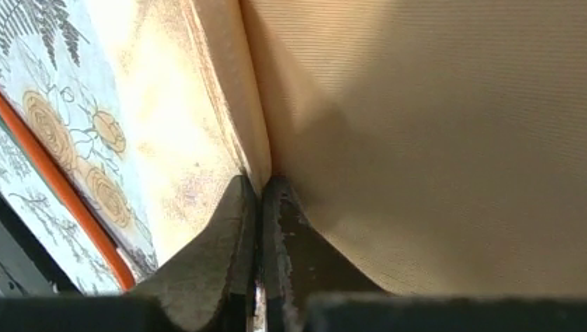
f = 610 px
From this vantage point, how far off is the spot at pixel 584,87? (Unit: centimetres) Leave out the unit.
9.2

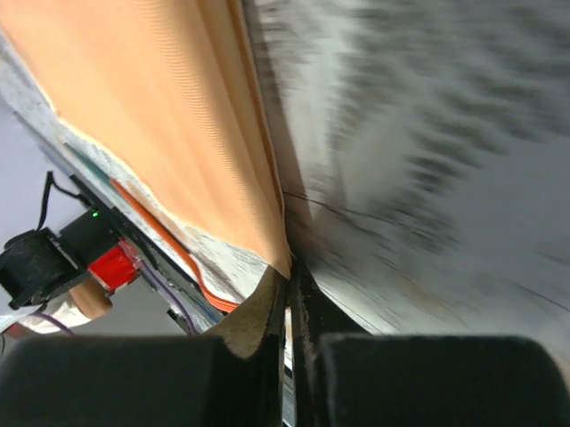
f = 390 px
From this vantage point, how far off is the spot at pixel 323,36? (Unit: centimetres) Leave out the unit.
6.8

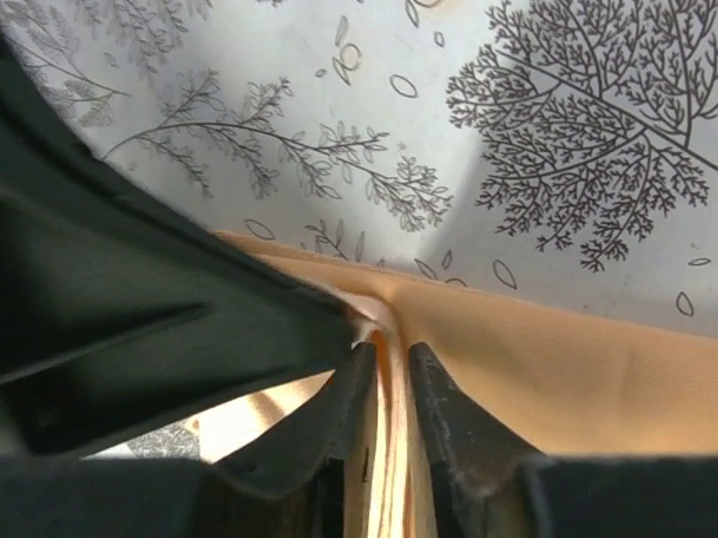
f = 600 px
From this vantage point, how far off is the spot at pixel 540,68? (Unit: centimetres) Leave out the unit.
12.6

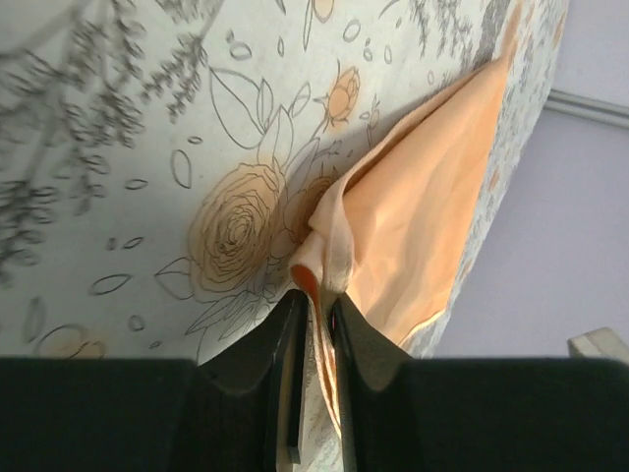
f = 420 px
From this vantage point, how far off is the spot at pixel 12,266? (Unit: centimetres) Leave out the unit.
6.8

